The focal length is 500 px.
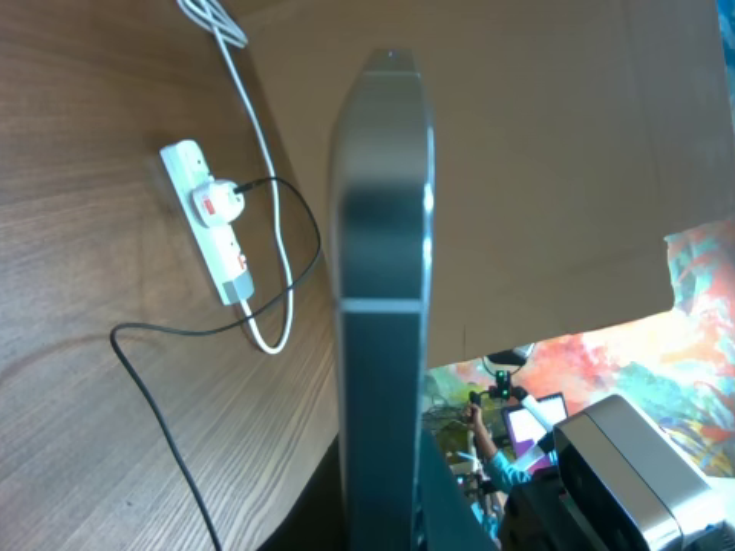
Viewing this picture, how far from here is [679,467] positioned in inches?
5.02

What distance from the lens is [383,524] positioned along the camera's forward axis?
0.06 m

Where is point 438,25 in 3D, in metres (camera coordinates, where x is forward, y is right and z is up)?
(0.849, 0.123, 0.432)

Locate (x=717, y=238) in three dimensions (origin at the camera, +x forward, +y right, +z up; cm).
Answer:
(233.2, 170.7, 18.3)

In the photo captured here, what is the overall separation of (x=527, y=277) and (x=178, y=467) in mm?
720

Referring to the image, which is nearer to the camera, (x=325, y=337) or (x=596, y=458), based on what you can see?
(x=596, y=458)

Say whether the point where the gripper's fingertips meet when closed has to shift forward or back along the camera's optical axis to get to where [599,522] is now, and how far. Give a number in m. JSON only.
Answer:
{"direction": "forward", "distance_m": 0.064}

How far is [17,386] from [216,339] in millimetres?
251

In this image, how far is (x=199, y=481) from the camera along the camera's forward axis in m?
0.50

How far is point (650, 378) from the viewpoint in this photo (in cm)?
253.8

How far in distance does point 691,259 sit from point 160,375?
2.60m

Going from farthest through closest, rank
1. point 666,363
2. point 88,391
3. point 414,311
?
point 666,363 > point 88,391 > point 414,311

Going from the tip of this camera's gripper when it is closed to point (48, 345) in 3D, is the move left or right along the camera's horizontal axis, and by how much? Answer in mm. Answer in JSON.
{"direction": "left", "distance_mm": 246}

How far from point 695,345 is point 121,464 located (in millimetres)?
2820

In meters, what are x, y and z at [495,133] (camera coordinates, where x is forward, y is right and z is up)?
(0.888, 0.231, 0.256)

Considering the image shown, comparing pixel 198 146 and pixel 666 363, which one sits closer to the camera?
pixel 198 146

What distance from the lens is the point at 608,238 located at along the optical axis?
0.93m

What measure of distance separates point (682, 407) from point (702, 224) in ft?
7.07

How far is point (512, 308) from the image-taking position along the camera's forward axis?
0.99 metres

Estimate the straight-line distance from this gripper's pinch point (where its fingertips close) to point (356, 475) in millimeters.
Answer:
37

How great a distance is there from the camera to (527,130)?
880 millimetres

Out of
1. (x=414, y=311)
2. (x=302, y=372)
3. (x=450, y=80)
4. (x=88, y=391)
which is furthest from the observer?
(x=450, y=80)

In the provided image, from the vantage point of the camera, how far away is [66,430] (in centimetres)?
37.9

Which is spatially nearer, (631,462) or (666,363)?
(631,462)

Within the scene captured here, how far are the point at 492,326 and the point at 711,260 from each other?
78.22 inches

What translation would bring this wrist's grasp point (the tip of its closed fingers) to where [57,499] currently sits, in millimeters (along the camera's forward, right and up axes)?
(264, -224, -126)

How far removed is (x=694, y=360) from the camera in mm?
2507
